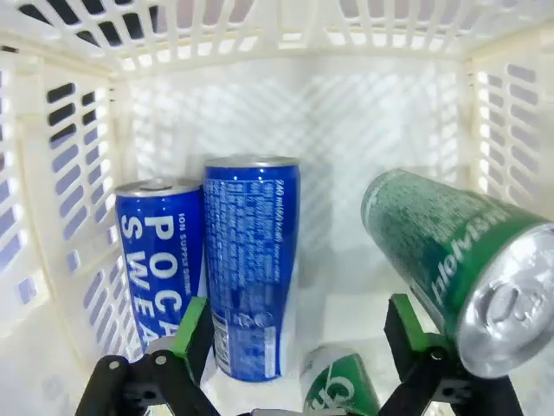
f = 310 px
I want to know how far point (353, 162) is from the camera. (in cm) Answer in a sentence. From the viewpoint of this photo, point (353, 162) is 18.7 centimetres away.
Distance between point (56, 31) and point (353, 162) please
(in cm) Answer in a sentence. The straight-line distance between point (56, 31) and point (353, 162) is 17.2 centimetres.
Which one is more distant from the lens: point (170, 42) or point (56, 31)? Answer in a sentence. Of the two, point (170, 42) and point (56, 31), the farther is point (170, 42).
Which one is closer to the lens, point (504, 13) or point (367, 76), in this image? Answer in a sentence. Comparing how far point (504, 13) and point (367, 76) are from the camera, the nearer is point (504, 13).
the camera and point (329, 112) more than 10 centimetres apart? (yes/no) yes
